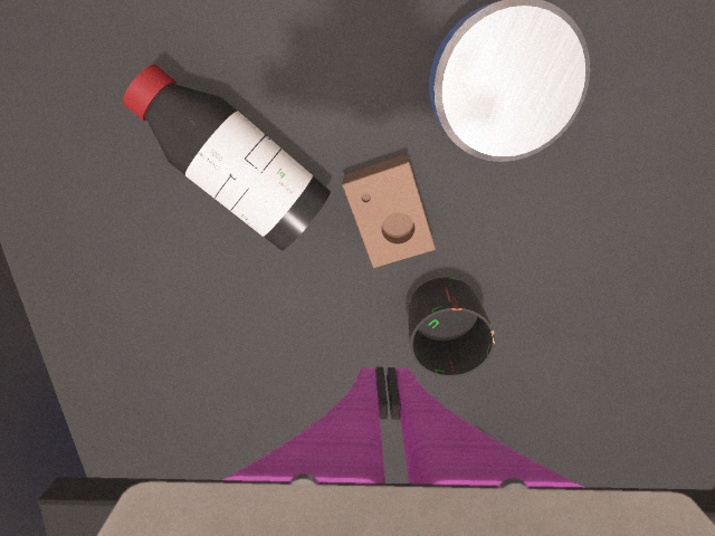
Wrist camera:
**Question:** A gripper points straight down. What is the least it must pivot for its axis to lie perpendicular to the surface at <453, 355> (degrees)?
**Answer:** 88 deg

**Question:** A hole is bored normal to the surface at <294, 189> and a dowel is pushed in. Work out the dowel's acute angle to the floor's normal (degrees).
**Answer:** 45 deg

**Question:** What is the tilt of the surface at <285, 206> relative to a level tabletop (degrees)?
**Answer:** 19 deg

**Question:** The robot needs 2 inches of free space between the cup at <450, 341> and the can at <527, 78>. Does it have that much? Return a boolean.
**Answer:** true

